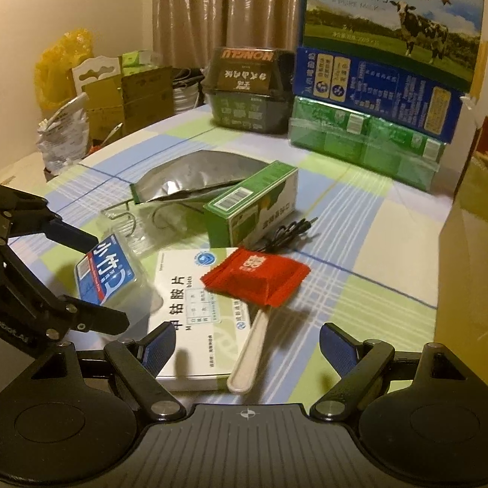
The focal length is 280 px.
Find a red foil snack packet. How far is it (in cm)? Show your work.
Position in the image: (259, 278)
Endpoints: (247, 301), (262, 252)
Span in the image = √((262 − 247)² + (301 − 252)²) = 51 px
True span ≈ 3.7 cm
Distance from the camera = focal length × true span ÷ span in the image = 280 × 3.7 ÷ 51 = 20.3 cm
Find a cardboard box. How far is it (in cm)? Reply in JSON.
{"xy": [249, 210], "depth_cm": 25.0}
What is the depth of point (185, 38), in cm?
134.8
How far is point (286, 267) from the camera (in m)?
0.193
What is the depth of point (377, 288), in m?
0.249
